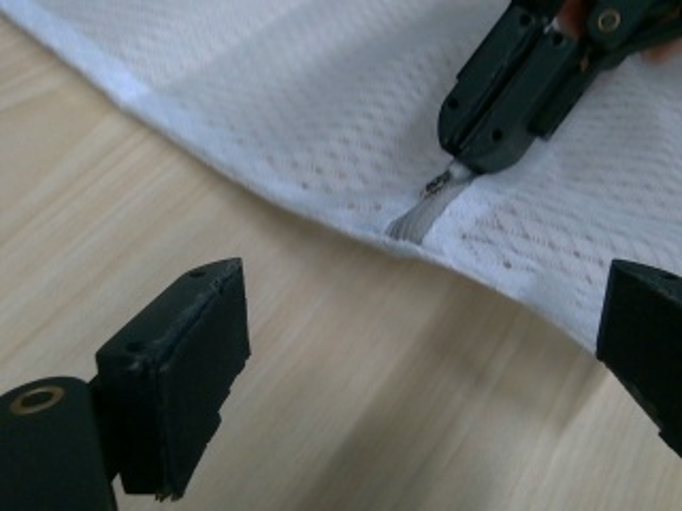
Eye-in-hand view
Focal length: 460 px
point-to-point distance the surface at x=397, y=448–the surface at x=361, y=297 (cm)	4.6
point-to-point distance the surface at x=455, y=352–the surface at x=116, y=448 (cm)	10.0
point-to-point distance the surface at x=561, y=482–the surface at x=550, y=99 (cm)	10.8
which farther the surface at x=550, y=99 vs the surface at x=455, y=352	surface at x=455, y=352
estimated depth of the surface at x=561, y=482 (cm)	12.7
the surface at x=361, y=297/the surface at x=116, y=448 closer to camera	surface at x=116, y=448
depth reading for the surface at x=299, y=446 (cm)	12.8
